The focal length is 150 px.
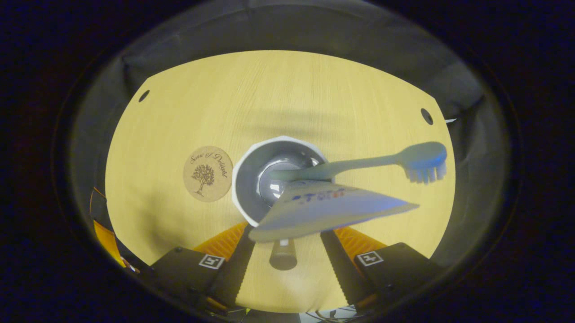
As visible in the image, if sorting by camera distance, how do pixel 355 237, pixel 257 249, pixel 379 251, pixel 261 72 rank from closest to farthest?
pixel 379 251 < pixel 355 237 < pixel 257 249 < pixel 261 72

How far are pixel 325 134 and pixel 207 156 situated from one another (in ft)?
0.61

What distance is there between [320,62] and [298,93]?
14.2 cm

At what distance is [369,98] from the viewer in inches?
8.95

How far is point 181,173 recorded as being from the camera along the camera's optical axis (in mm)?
193

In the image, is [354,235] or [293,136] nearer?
[354,235]

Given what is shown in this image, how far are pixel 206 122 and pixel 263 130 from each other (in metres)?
0.11

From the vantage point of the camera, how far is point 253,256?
0.571 feet

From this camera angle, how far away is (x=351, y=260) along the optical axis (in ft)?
0.22

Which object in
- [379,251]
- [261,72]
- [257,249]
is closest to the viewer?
[379,251]

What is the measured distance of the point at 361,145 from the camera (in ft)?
0.68

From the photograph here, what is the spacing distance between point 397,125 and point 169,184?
1.461 ft

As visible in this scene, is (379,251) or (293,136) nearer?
(379,251)

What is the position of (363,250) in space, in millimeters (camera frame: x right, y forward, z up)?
(53, 75, -69)

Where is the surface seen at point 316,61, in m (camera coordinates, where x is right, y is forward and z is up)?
(0.065, 0.248, 0.276)

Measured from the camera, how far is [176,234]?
0.17 meters

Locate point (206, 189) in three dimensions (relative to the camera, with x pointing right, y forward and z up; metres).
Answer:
(-0.123, 0.190, -0.042)

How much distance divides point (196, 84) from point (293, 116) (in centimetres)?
25.4

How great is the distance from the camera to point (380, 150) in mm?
206

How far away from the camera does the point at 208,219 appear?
0.18 meters

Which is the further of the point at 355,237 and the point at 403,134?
the point at 403,134

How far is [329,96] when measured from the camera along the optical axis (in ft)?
0.74

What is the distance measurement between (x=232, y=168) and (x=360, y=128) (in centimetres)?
21.8
